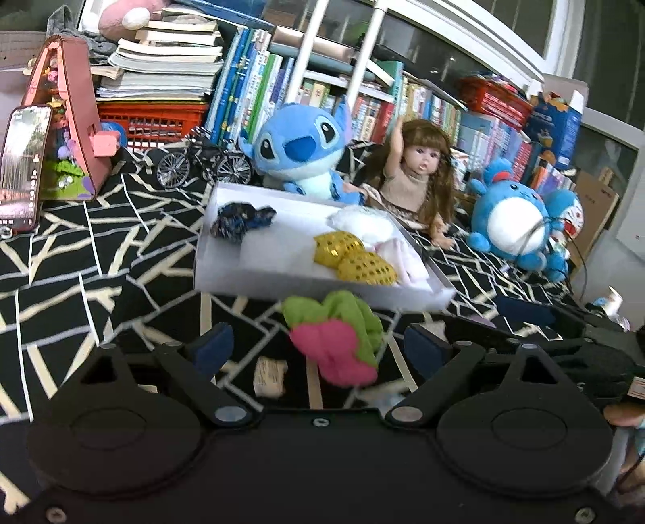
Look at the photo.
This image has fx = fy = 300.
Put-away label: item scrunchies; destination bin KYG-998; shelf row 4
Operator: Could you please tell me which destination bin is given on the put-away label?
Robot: Bin KYG-998.
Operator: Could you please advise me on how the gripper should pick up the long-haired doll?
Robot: Please grip it gently around the torso, avoiding the hair and the raised arm.
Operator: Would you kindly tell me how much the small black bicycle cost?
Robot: I'm sorry, but I can't tell its price from a photo.
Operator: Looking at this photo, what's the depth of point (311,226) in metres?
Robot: 0.458 m.
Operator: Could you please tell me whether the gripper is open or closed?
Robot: The gripper appears to be open, with its two jaws set well apart.
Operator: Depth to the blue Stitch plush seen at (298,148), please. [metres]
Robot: 0.434 m.
